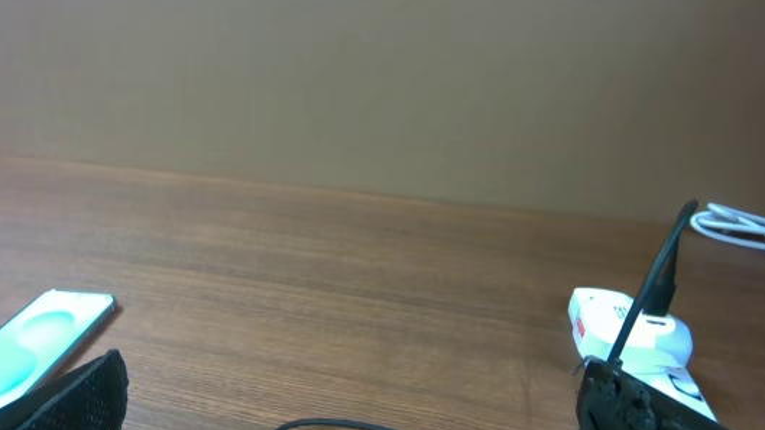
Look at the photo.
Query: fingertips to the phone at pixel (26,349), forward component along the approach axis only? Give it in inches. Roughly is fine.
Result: Approx. 8 in.
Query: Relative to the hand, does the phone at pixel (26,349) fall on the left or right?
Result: Left.
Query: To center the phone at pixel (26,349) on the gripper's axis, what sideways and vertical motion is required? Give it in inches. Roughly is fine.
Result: 10 in left / 7 in down.
